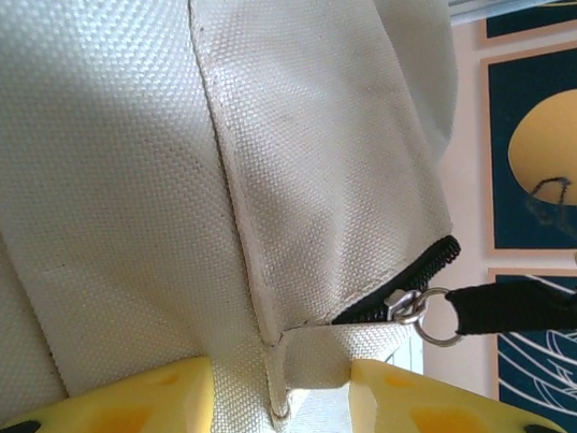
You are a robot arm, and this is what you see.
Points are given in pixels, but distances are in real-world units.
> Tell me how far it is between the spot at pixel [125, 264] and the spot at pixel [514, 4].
I'd say 80.6cm.
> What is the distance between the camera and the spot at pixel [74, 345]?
Somewhere near 7.3cm.
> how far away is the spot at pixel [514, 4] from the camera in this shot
The depth is 69.0cm.
